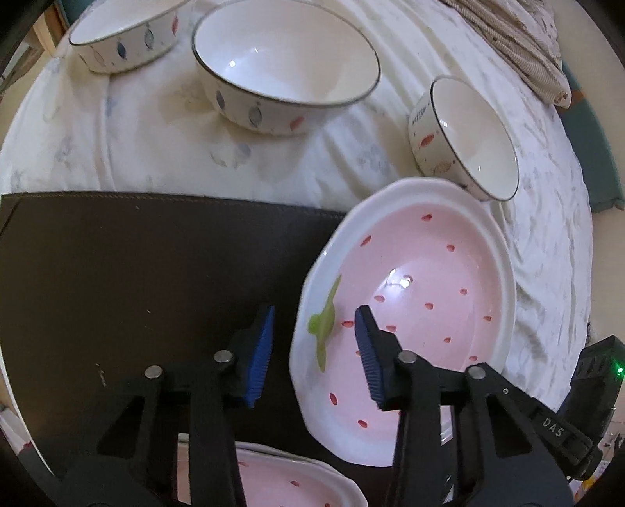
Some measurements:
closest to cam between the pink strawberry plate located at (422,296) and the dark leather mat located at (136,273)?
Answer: dark leather mat
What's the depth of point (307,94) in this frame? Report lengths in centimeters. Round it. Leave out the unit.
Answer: 15
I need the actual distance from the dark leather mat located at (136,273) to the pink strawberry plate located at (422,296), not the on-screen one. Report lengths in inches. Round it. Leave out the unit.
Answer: 7
